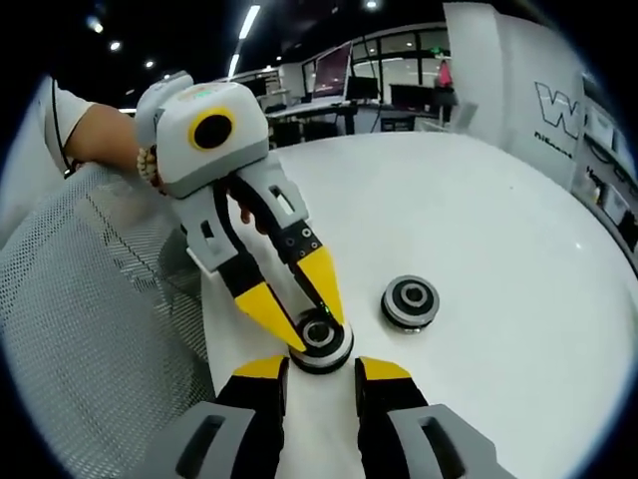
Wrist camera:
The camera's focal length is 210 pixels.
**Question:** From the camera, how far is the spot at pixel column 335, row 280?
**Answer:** 12.4 centimetres

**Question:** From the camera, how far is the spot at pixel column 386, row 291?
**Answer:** 14.3 centimetres

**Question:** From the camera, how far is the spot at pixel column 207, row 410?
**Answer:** 5.1 centimetres

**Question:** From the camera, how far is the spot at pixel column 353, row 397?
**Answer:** 10.8 centimetres

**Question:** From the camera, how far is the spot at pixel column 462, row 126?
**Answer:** 140.0 centimetres

